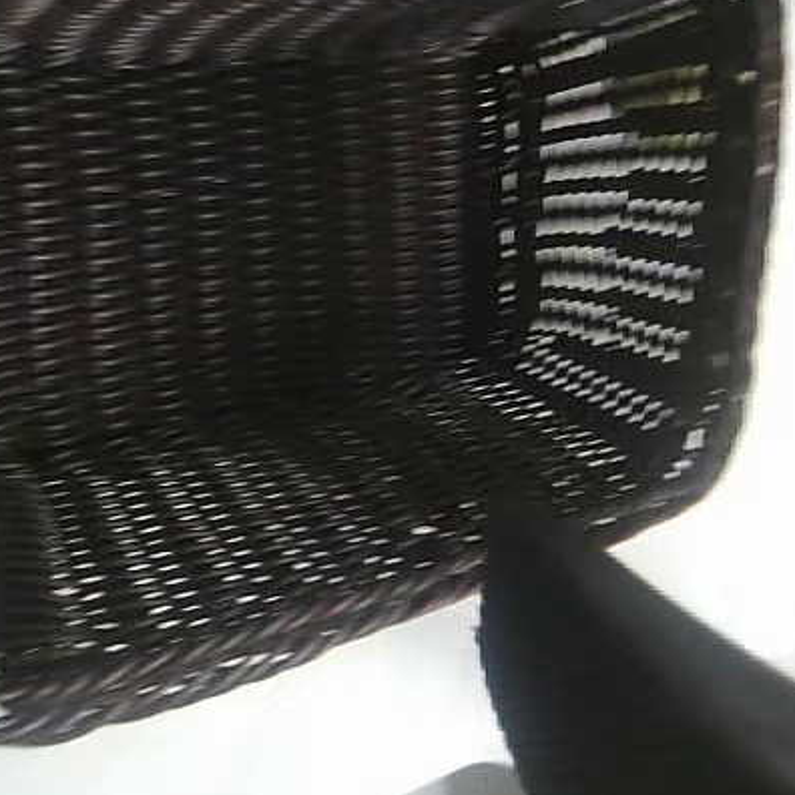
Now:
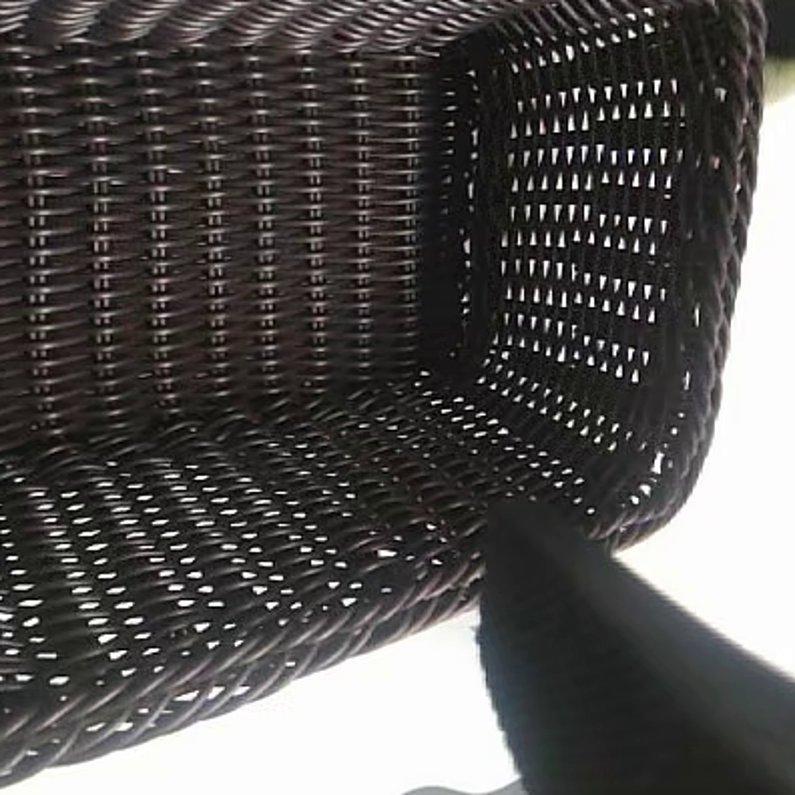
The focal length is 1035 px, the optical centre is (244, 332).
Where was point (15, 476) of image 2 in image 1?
[79, 467]
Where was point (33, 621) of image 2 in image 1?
[93, 595]
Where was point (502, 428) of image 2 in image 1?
[544, 410]
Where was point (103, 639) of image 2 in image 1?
[156, 610]
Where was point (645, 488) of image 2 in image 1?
[682, 464]
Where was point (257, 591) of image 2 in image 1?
[300, 566]
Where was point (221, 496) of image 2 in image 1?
[270, 481]
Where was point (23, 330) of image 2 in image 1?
[83, 333]
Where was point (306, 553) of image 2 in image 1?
[347, 530]
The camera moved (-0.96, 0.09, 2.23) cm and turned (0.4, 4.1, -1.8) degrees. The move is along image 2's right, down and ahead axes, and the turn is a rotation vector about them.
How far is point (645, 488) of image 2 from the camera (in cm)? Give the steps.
Match in image 1: (682, 464)
Lens distortion: small
Without the rotation = (682, 464) rotated by (-0.4, -4.1, 1.8) degrees = (593, 480)
Parallax in x = 593 - 645 = -52 px
Pixels from centre = 593 - 244 = 349 px
Depth = (focal length × move right - pixels from centre × move ahead) / parallax = (1035 × (-0.96) - 349 × 2.23) / (-52) = (-993.6 - 778.27) / (-52) = -1771.87 / (-52) = 34.1 cm
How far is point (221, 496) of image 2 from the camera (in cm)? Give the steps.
Match in image 1: (270, 481)
Lens distortion: small
Without the rotation = (270, 481) rotated by (-0.4, -4.1, 1.8) degrees = (191, 488)
Parallax in x = 191 - 221 = -30 px
Pixels from centre = 191 - 244 = -53 px
Depth = (focal length × move right - pixels from centre × move ahead) / parallax = (1035 × (-0.96) - (-53) × 2.23) / (-30) = (-993.6 - (-118.19)) / (-30) = -875.41 / (-30) = 29.2 cm
